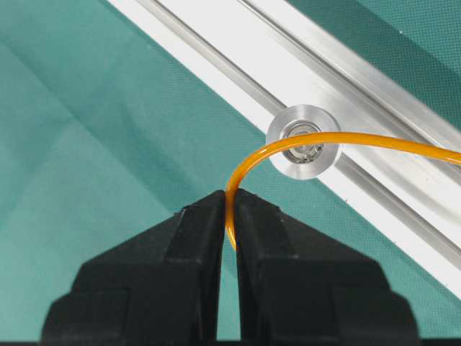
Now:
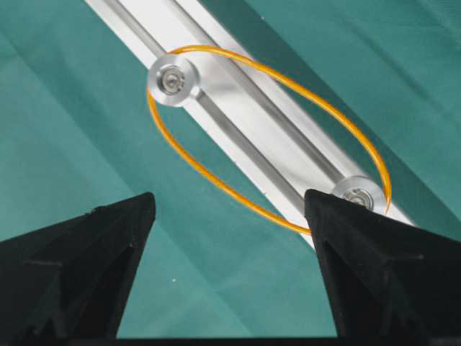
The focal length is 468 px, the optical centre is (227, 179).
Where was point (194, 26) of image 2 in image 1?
[307, 56]
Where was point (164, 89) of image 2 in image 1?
[291, 156]
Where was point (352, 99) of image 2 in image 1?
out of view
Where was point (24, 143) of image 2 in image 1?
[95, 225]
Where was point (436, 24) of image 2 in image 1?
out of view
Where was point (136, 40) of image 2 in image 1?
[228, 86]
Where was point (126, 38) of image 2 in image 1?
[214, 84]
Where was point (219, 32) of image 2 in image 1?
[346, 59]
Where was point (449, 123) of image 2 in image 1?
out of view
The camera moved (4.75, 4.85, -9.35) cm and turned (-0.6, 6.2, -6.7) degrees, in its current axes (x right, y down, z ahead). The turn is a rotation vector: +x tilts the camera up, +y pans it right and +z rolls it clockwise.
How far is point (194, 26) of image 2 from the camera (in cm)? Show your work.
Match in image 1: (307, 56)
Lens distortion: small
Without the rotation = (307, 56) rotated by (0.6, -6.2, 6.7) degrees = (270, 60)
Shift in x = 270 - 194 = 76 px
Pixels from centre = 270 - 227 = 43 px
Depth = (focal length · move right - pixels from centre · move ahead) / shift = (468 · 4.75 - 43 · (-9.35)) / 76 = (2223 - (-402.05)) / 76 = 2625.05 / 76 = 34.5 cm
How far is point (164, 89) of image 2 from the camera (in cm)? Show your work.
Match in image 1: (291, 156)
Lens distortion: small
Without the rotation = (291, 156) rotated by (0.6, -6.2, 6.7) degrees = (243, 156)
Shift in x = 243 - 164 = 79 px
Pixels from centre = 243 - 227 = 16 px
Depth = (focal length · move right - pixels from centre · move ahead) / shift = (468 · 4.75 - 16 · (-9.35)) / 79 = (2223 - (-149.6)) / 79 = 2372.6 / 79 = 30.0 cm
